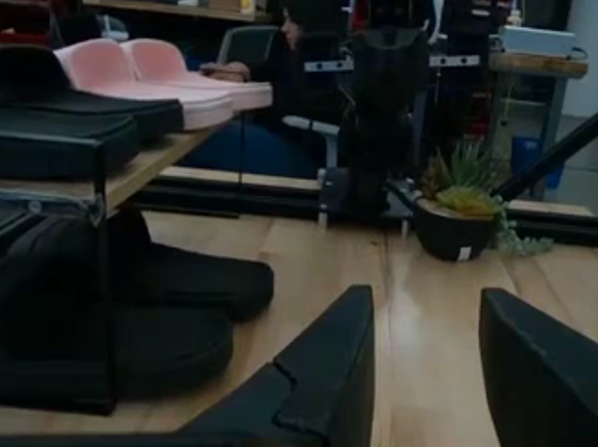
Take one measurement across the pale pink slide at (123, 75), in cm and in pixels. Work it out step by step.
Real size ≈ 15.8 cm
Endpoints: (60, 51), (231, 116)
Size in pixels = √((231 − 60)² + (116 − 51)²) = 183 px
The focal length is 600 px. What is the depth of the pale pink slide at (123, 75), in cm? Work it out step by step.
Distance from the camera = focal length × real size / size in pixels = 600 × 15.8 / 183 = 51.8 cm
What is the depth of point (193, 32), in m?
4.104
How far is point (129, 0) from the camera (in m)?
3.928
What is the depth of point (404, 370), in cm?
46.7
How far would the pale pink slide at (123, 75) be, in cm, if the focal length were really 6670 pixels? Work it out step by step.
Distance from the camera = focal length × real size / size in pixels = 6670 × 15.8 / 183 = 575.9 cm
